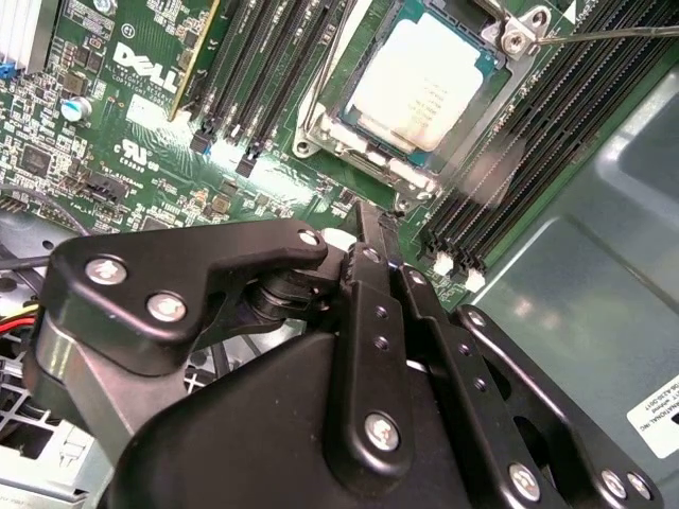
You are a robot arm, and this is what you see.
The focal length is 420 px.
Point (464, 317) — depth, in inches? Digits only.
4.7
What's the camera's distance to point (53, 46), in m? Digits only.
0.166
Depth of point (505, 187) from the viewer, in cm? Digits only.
20.1
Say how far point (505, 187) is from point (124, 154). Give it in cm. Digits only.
17.8
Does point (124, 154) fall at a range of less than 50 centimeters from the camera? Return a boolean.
True
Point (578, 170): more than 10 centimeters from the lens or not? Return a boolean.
True
